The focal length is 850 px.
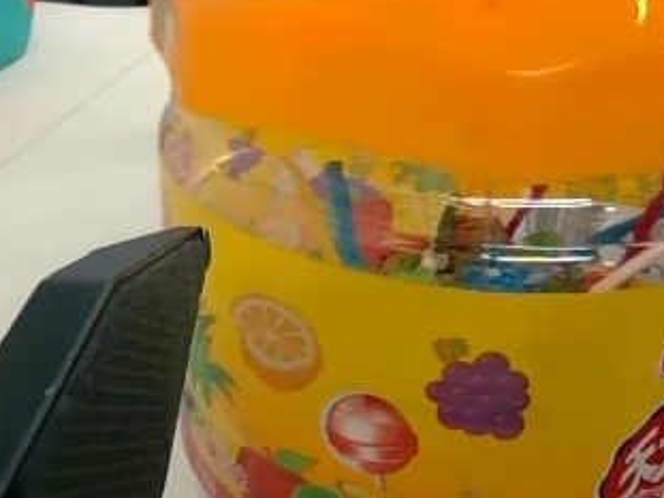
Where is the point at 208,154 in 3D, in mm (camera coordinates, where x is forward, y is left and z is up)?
(110, 16, 12)

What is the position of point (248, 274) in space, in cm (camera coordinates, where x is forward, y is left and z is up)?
(10.8, 1.0, -0.3)

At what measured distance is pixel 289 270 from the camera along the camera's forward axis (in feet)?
0.339

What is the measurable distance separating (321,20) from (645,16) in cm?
3.4

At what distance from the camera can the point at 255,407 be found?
0.118 metres

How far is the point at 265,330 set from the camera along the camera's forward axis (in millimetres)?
110

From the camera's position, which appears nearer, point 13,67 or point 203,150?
point 203,150

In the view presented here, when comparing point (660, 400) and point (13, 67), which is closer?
point (660, 400)

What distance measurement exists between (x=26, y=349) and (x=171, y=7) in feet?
0.175

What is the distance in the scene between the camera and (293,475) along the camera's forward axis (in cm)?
11.9

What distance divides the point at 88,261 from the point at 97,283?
1.2 cm

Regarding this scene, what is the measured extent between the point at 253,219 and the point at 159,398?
0.025m

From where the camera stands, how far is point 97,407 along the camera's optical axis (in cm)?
7.1

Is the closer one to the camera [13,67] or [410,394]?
[410,394]

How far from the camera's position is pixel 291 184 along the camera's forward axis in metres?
0.099

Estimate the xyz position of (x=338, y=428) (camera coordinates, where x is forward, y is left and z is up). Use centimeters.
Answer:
(11.0, -0.1, -2.3)

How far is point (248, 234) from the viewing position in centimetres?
10.6

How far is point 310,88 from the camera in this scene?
0.092 m

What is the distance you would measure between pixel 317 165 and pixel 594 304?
0.116 feet

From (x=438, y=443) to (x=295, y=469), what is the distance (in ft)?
0.075

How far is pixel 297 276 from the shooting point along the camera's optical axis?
10.3 centimetres
